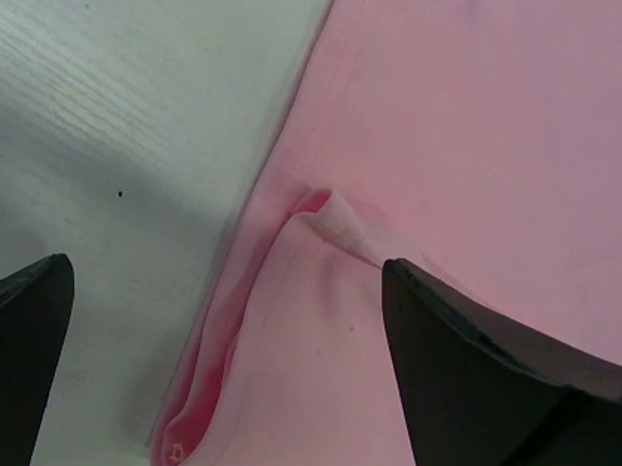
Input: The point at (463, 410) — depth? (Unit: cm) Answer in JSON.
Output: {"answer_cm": 9.9}
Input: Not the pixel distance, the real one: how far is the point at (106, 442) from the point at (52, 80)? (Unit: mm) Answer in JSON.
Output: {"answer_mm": 113}
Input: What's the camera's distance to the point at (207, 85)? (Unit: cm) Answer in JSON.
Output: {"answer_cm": 17.9}
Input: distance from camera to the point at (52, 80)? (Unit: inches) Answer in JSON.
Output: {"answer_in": 6.1}
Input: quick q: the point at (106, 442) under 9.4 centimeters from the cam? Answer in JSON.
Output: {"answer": false}
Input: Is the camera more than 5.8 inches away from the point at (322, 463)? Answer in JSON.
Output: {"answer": true}
